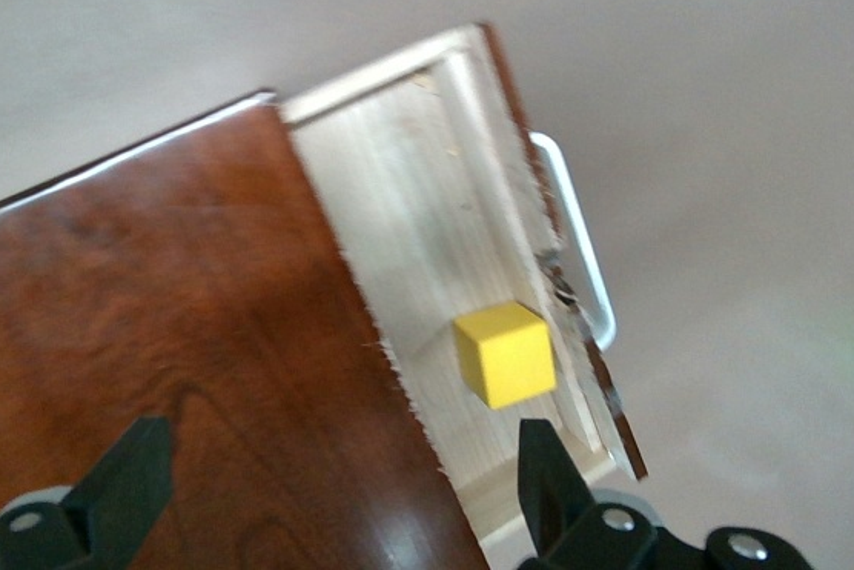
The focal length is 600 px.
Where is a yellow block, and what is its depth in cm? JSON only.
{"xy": [503, 340], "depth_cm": 38.2}
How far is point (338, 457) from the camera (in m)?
0.319
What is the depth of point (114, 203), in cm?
27.0
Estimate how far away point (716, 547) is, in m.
0.095
